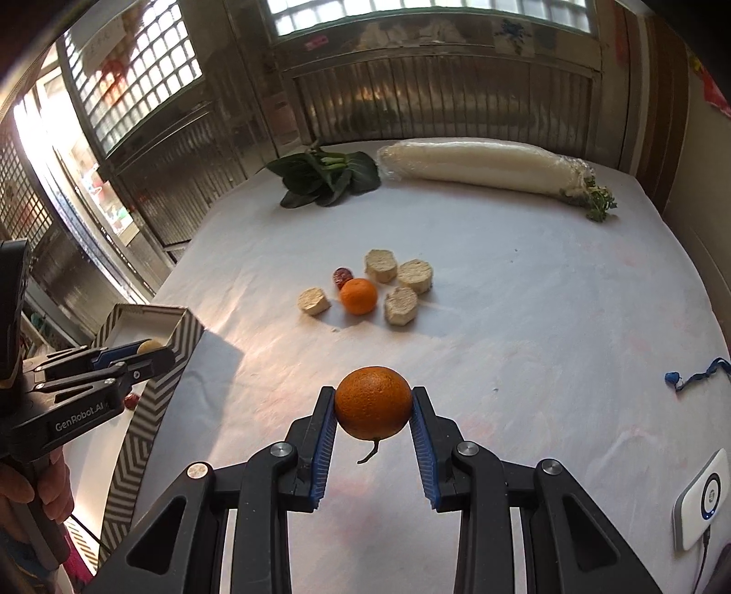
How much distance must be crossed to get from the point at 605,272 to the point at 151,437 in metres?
0.503

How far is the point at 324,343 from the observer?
0.240 meters

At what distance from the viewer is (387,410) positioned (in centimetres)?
10.3

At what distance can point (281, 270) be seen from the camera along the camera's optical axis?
311 millimetres

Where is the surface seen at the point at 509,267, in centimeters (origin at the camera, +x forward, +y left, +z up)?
(24.8, -13.9, 5.6)

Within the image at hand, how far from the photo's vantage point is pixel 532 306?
0.717 ft

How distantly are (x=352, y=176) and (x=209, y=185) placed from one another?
582mm

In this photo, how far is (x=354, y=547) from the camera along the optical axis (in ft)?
0.461

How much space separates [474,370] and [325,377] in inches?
4.56

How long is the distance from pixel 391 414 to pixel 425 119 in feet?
1.887

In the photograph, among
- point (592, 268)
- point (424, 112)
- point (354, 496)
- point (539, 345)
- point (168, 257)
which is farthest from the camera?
point (168, 257)

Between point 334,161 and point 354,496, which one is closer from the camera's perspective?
point 354,496

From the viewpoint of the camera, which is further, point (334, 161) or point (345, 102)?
point (345, 102)

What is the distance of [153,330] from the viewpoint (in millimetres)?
303

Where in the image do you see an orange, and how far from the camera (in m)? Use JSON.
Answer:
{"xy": [373, 401], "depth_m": 0.103}

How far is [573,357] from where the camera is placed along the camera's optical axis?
0.183 meters

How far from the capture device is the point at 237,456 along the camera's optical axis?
19.1 cm

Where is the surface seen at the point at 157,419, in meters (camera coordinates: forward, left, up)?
(0.215, 0.213, -0.096)
